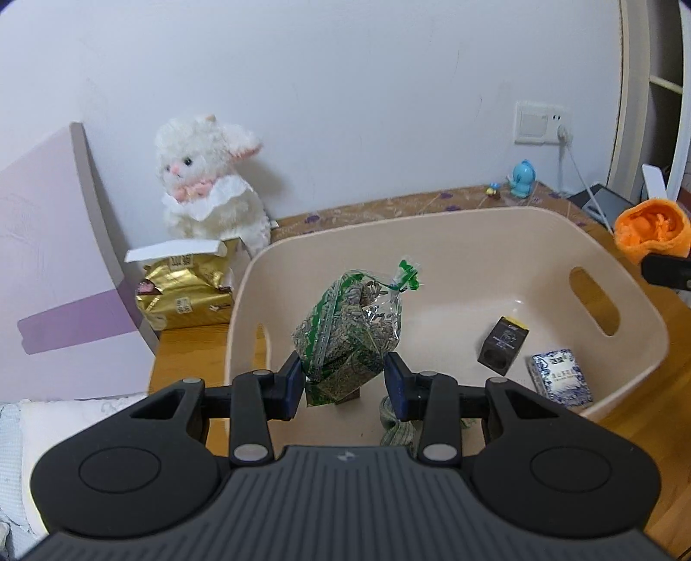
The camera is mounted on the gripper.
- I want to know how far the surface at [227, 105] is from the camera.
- 40.6 cm
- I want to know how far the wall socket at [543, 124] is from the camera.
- 51.4 cm
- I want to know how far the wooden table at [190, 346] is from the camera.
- 33.5 cm
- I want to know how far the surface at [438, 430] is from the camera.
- 6.8 cm
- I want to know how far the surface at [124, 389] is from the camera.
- 53.7 cm
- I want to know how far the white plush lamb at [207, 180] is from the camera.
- 37.2 cm
